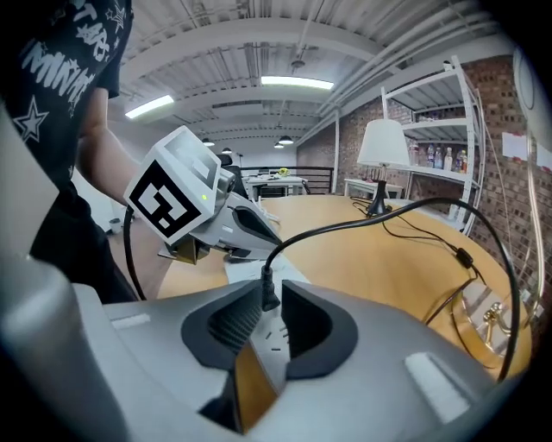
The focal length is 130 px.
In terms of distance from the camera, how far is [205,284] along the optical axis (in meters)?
0.16

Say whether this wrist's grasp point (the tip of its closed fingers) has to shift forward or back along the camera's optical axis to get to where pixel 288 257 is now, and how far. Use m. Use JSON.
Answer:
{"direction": "forward", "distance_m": 0.117}

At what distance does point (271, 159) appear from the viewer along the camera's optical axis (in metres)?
4.69

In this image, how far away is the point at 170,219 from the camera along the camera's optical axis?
8.9cm

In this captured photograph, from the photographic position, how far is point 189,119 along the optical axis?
2898 millimetres

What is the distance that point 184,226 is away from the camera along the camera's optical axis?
9.3 centimetres

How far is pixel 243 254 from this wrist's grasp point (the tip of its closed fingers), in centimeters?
5.9

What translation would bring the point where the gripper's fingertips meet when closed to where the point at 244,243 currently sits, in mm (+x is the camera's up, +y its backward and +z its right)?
(22, -38, -28)

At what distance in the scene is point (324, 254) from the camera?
22.8 cm

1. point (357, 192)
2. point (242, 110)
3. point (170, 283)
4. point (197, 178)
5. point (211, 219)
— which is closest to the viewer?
point (197, 178)

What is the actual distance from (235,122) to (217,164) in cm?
480.8

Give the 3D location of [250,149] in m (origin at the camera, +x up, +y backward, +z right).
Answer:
(2.573, -4.576, -0.949)

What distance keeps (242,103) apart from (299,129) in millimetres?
2645

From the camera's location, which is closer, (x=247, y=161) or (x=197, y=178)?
(x=197, y=178)

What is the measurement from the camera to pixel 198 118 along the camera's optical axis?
2992 millimetres

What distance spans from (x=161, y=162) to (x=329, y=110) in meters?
3.92

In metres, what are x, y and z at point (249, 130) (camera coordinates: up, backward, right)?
(3.250, -4.303, -0.968)

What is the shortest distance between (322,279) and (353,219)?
0.29m

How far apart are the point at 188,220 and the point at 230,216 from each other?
61mm

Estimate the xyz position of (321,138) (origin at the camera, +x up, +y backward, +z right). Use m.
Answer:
(2.478, -3.596, 1.444)

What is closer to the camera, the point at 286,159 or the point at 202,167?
the point at 202,167

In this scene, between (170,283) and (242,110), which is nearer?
(170,283)

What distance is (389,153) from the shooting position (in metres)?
0.31

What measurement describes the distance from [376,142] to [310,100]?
3.09 m

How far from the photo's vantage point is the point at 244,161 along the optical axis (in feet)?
15.47

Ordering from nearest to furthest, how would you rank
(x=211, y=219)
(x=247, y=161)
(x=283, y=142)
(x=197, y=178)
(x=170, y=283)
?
1. (x=197, y=178)
2. (x=211, y=219)
3. (x=170, y=283)
4. (x=283, y=142)
5. (x=247, y=161)

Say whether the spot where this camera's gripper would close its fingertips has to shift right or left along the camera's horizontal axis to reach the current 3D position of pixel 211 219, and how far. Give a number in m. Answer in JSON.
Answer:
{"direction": "left", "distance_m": 0.058}
